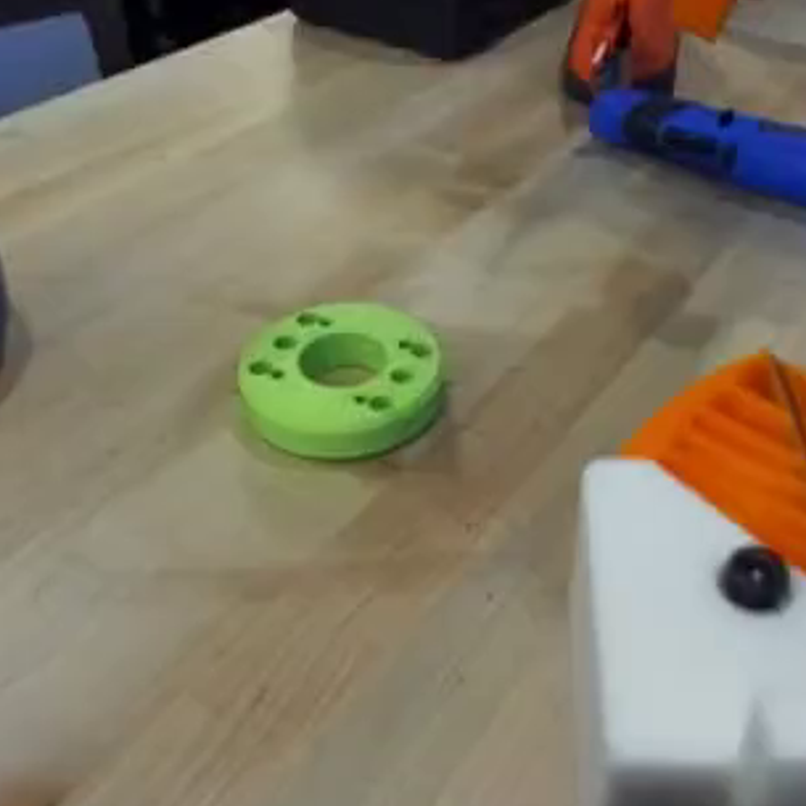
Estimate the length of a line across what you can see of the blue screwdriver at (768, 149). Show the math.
Real span ~ 4.4 cm
Edges: (756, 193), (776, 122)
Span in the image = sqrt((776 - 756)**2 + (193 - 122)**2) = 74 px
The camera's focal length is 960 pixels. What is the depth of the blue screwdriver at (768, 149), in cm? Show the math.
Distance from the camera = focal length * real span / span in the image = 960 * 4.4 / 74 = 57.1 cm
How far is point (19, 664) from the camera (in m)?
0.315
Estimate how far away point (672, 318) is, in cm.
49.3
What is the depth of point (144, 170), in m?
0.580
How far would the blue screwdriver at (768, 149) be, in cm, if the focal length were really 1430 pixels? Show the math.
Distance from the camera = focal length * real span / span in the image = 1430 * 4.4 / 74 = 85.0 cm
